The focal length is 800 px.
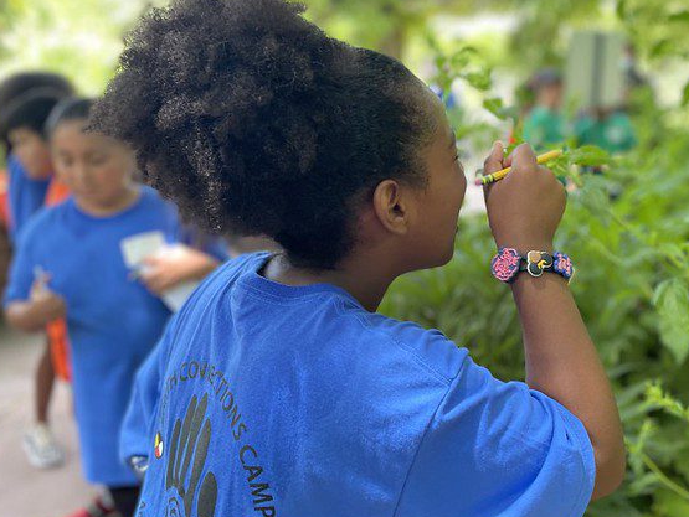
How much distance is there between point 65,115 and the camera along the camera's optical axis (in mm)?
2714

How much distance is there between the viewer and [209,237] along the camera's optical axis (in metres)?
2.64

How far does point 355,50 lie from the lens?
1.11m

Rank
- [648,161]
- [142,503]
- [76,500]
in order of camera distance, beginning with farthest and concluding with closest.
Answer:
[76,500] > [648,161] > [142,503]

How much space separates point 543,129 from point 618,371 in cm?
126

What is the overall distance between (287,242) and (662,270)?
4.49 ft

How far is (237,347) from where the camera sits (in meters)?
1.13

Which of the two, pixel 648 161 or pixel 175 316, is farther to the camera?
pixel 648 161

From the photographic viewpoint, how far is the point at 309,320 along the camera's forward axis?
1068 mm

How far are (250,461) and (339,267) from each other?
0.30m

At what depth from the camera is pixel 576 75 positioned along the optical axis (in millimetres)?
5103

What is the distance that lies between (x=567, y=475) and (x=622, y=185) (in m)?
2.10

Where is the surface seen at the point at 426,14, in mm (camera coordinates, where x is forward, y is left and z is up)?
(14264, -1462, 4350)

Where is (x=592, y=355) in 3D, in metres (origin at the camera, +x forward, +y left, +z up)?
(1.05, -0.33, -0.13)

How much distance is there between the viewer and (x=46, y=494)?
11.8 ft

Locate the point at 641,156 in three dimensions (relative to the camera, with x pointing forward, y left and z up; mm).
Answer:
(2976, -1124, 386)

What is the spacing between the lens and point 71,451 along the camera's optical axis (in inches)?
156

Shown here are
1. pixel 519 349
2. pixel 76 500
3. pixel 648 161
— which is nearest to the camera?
pixel 519 349

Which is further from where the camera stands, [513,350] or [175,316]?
[513,350]

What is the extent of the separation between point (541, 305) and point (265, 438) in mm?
406

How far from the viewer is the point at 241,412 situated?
109 centimetres

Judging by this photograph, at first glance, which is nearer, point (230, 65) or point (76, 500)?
point (230, 65)

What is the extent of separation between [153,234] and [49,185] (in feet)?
4.41
